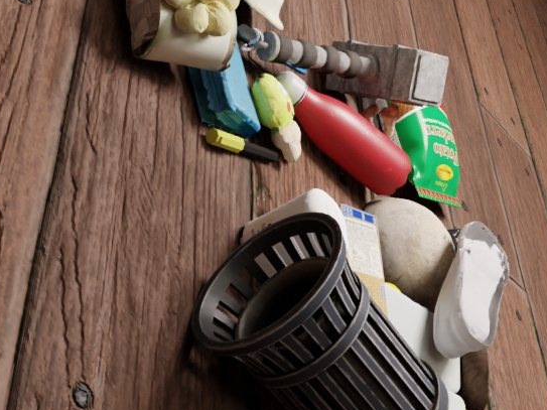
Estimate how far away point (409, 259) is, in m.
1.254
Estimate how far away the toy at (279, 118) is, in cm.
115.0
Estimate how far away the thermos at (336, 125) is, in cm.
125.8
